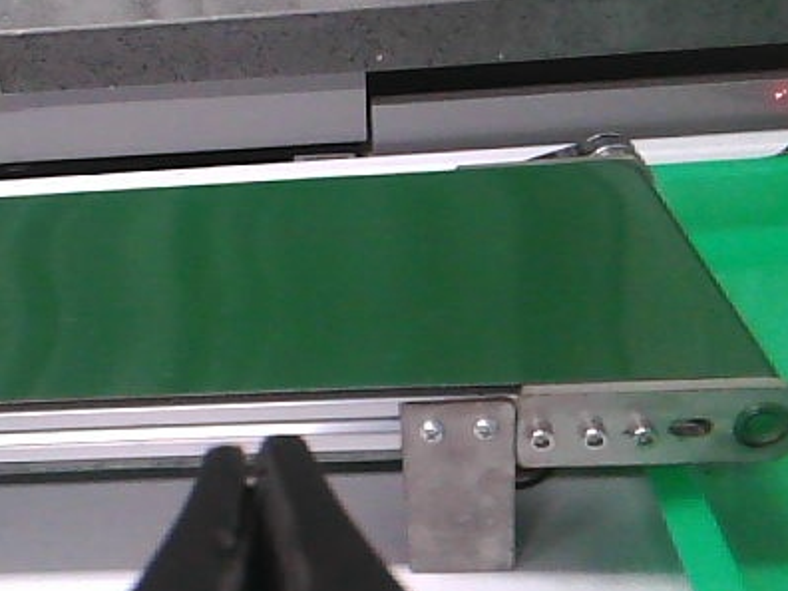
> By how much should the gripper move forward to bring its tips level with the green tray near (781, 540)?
Approx. 6.6 inches.
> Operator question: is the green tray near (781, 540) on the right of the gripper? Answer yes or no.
yes
